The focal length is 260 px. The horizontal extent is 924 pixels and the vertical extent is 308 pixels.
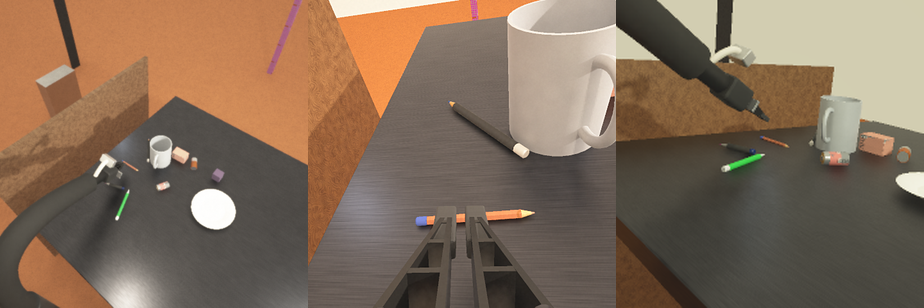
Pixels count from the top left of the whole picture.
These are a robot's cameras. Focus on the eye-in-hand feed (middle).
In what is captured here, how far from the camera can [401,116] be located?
0.332 m

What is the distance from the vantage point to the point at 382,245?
201mm

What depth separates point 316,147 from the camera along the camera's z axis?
50.6 cm

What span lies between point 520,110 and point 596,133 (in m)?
0.074

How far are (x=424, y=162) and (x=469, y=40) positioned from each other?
31.9cm

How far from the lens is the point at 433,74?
0.406 metres

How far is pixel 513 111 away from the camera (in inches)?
9.71

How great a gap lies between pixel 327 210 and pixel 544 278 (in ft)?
1.609

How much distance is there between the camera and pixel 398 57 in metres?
2.715

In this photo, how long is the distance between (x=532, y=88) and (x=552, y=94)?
0.016 m

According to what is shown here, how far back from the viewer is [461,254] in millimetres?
187

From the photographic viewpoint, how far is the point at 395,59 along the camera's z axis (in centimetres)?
268.7

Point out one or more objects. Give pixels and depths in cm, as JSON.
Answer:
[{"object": "pencil", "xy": [490, 215], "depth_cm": 20.0}, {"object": "mug", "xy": [568, 74], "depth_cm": 18.7}, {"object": "pen", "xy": [491, 130], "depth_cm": 27.1}]

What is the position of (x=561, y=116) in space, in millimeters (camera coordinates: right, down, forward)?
(82, -31, 212)

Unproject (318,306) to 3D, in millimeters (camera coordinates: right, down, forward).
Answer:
(-97, 103, 175)
